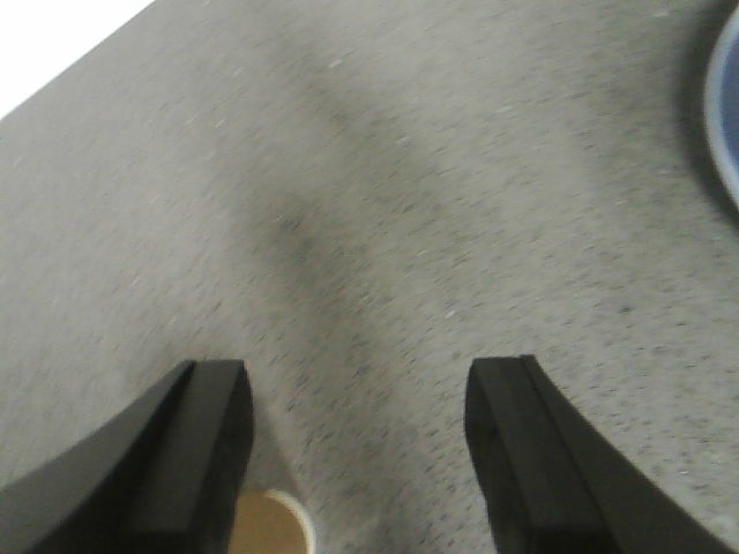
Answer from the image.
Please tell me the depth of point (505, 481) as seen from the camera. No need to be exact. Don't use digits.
Eighty-five millimetres

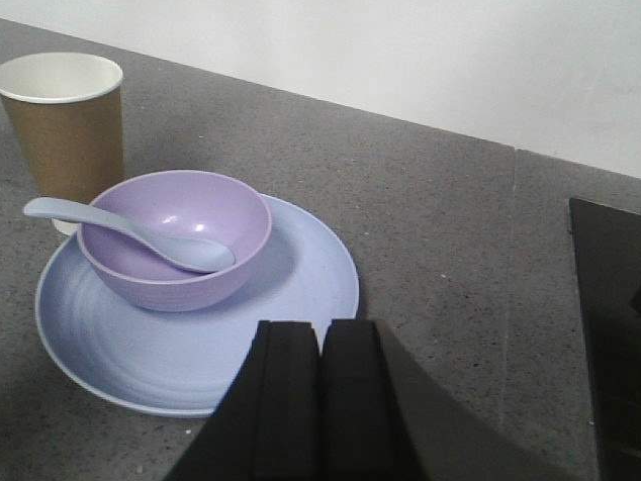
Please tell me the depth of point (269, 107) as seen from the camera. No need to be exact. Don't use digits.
Six hundred seventy millimetres

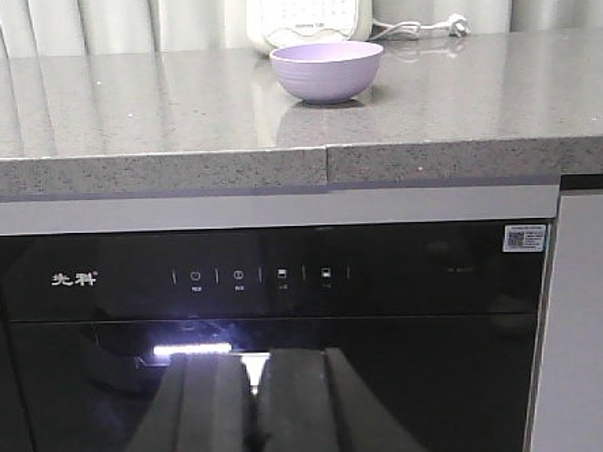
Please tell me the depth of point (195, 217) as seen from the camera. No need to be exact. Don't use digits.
Seven hundred five millimetres

